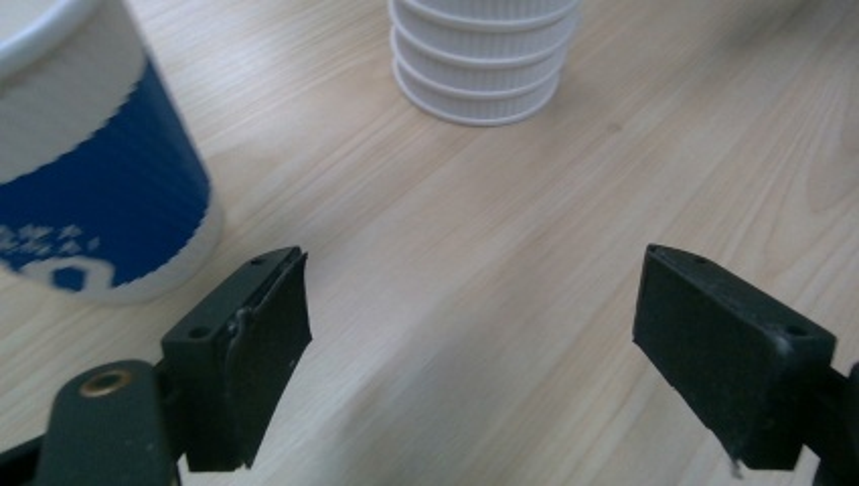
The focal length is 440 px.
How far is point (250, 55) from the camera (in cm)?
21.5
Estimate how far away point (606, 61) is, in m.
0.216
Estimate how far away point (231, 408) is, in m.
0.066
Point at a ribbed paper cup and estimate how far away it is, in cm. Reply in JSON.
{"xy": [475, 110], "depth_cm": 18.6}
